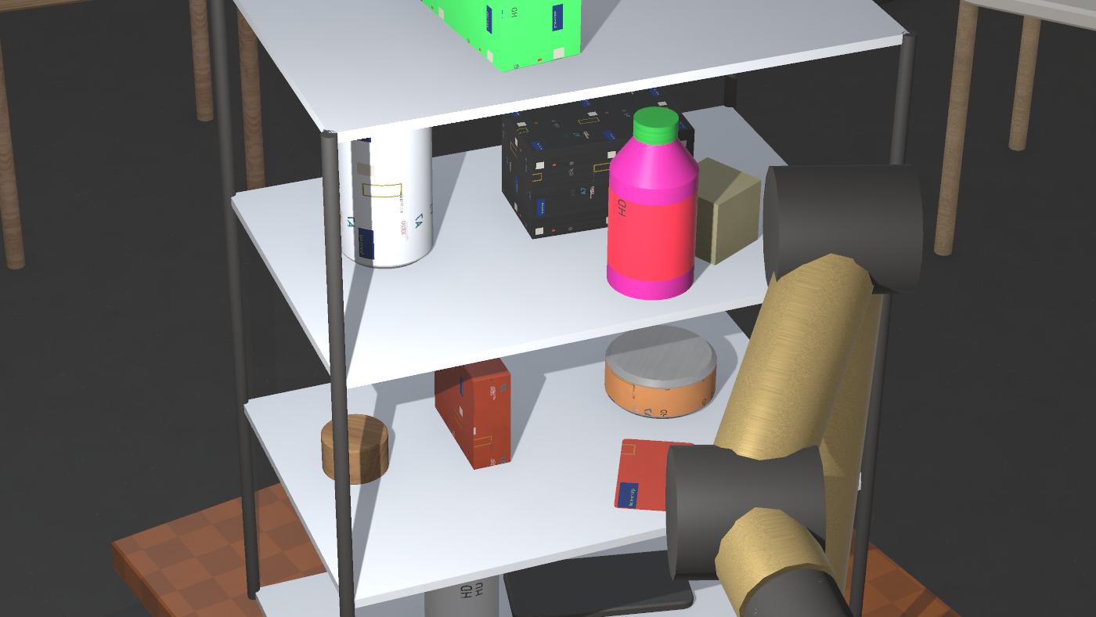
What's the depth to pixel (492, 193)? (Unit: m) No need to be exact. 1.9
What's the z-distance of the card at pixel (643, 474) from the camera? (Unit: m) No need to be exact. 1.9
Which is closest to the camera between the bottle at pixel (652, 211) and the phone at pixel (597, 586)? bottle
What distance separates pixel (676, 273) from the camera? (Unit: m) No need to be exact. 1.8
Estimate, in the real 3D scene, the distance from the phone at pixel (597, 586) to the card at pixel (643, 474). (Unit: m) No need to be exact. 0.2
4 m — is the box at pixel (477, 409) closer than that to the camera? Yes.
